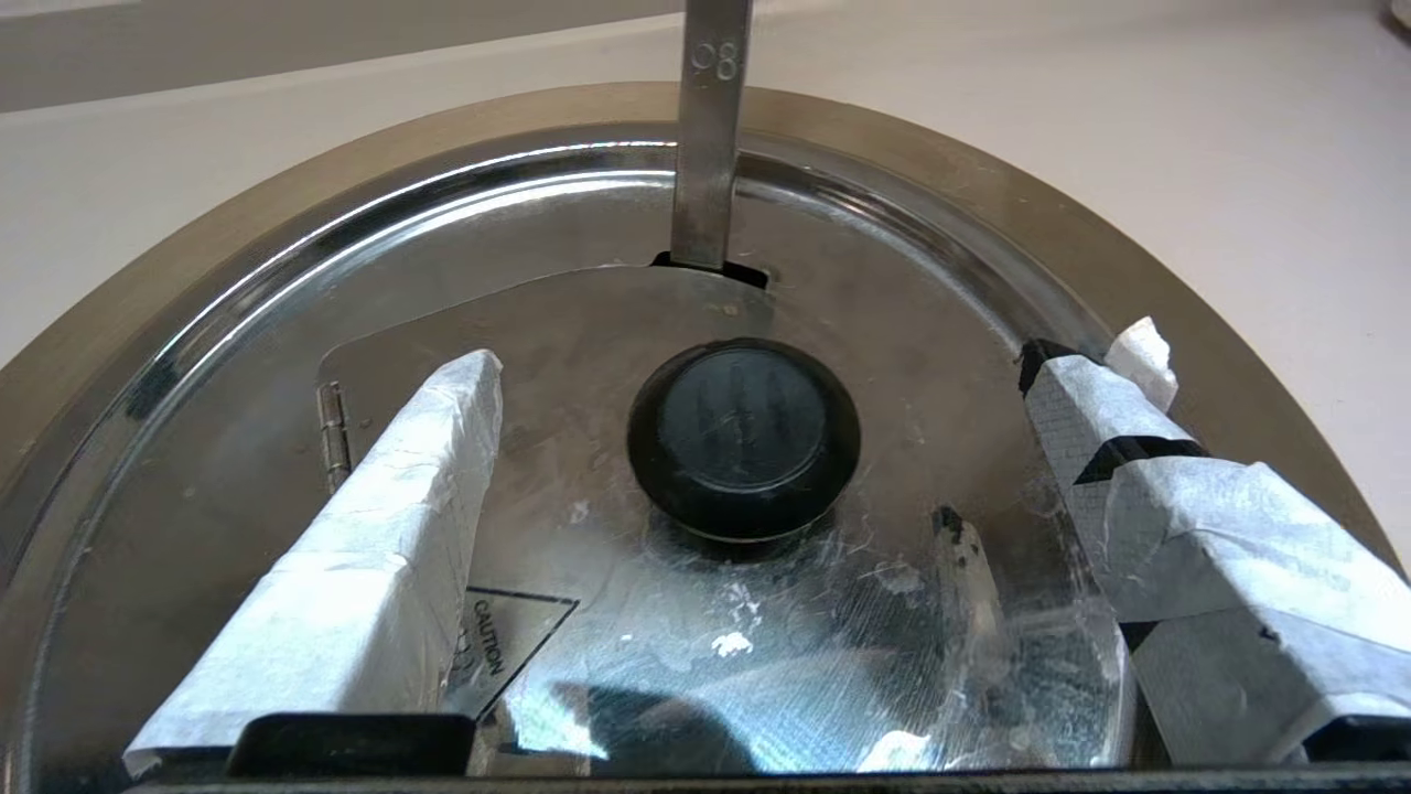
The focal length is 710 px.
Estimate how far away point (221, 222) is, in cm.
19.0
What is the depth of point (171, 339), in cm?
16.5
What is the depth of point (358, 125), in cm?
22.5
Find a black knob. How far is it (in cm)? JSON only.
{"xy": [742, 426], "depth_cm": 12.7}
